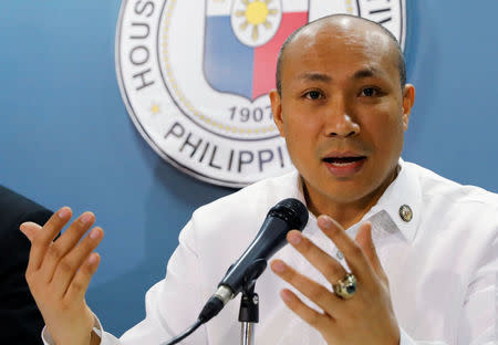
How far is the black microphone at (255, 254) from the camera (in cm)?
241.4
